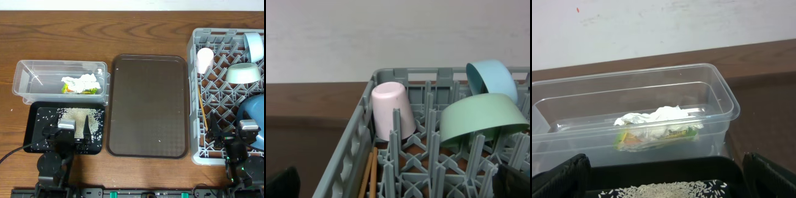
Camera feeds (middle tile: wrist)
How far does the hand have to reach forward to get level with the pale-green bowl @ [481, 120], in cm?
about 13.7 cm
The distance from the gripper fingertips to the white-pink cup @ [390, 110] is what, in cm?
about 22.8 cm
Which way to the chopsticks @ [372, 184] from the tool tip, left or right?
left
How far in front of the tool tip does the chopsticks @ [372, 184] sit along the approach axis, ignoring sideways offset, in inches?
about 5.0 in
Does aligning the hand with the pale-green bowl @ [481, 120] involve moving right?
yep
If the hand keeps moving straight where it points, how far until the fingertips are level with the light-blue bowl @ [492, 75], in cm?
about 24.5 cm
